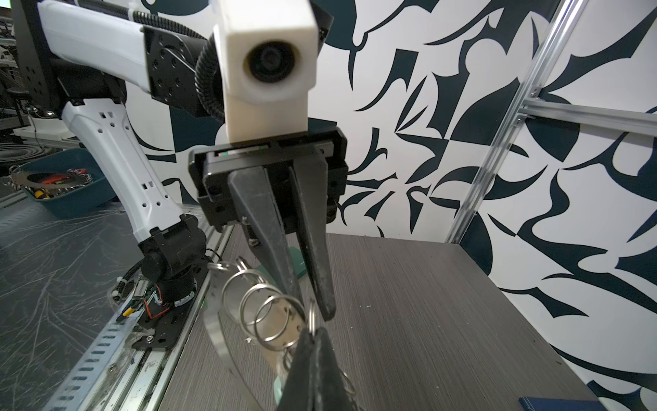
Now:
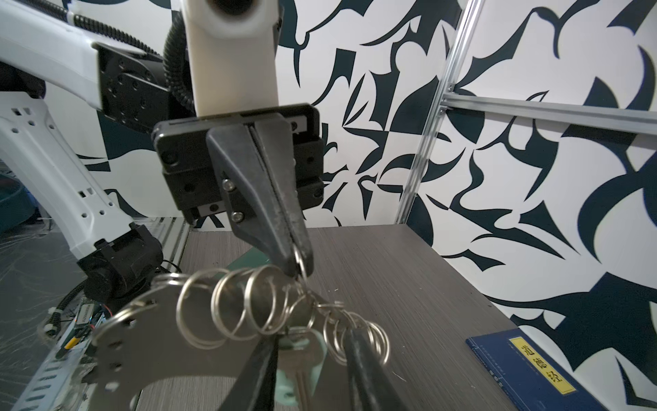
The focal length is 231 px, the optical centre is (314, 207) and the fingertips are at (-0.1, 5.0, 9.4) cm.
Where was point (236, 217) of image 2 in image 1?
[253, 242]
